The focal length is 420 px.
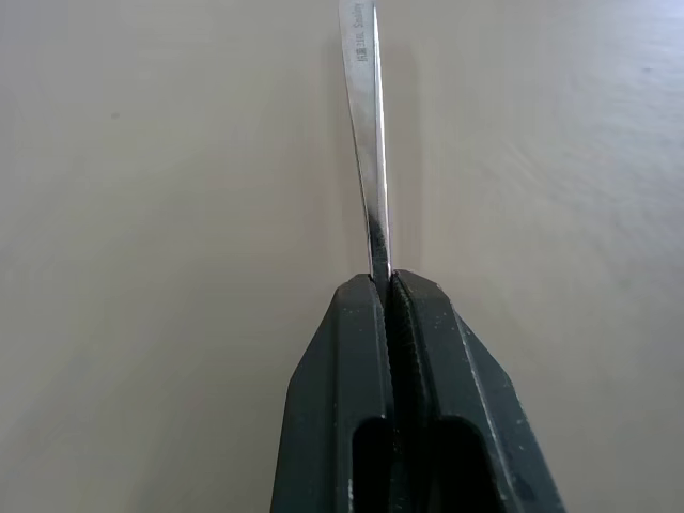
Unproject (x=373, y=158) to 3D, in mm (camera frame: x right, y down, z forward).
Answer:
(7, -25, 113)

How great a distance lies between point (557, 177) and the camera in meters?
0.116

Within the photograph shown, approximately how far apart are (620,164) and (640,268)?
32 millimetres

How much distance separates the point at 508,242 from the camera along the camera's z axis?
0.108 metres

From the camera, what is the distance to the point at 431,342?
69mm

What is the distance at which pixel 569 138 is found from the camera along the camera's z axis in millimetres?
122

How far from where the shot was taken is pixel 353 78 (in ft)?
0.390

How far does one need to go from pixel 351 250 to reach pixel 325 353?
42mm

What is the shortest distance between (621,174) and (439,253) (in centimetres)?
5.6

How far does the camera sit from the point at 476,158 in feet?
0.388

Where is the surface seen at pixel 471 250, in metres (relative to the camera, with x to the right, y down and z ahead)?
(0.031, -0.001, 0.107)

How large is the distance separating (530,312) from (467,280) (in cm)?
1.6

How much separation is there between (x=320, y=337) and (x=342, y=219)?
0.150ft

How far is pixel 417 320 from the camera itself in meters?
0.074

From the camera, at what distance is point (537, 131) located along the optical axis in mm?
122

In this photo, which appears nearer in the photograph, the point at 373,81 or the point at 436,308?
the point at 436,308

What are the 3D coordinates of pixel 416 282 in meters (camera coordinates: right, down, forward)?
(0.013, 0.005, 0.084)

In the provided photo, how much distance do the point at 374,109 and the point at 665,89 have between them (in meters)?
0.090

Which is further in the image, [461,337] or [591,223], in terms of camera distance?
[591,223]

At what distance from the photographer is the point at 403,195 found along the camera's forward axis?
0.372ft
